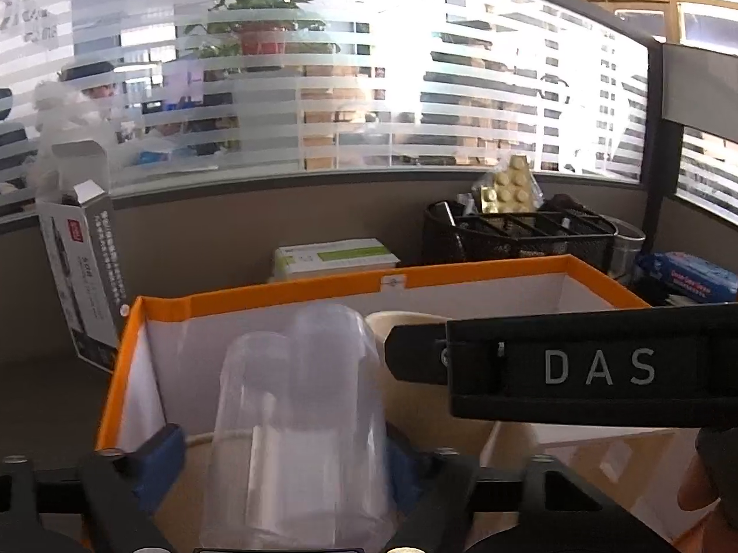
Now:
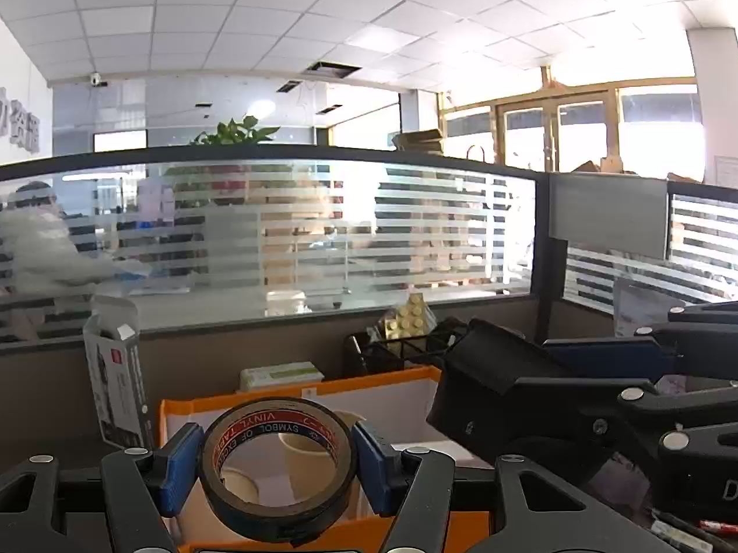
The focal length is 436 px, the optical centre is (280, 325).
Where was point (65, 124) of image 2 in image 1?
[87, 21]
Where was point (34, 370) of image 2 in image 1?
out of view
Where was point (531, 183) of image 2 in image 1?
[643, 51]
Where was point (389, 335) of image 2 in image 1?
[486, 208]
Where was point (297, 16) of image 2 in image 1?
out of view
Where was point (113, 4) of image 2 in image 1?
out of view
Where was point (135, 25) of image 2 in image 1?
out of view
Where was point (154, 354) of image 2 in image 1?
[144, 226]
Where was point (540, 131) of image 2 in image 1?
hidden
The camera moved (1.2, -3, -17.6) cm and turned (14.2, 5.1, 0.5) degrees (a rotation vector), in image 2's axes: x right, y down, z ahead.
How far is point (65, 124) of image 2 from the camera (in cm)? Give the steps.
Match in image 1: (87, 21)
Lens distortion: too large to triangulate
Depth by eye ≈ 407.0 cm
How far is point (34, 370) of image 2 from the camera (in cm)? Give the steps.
Match in image 1: out of view, so can't triangulate
Depth by eye ≈ 46.6 cm
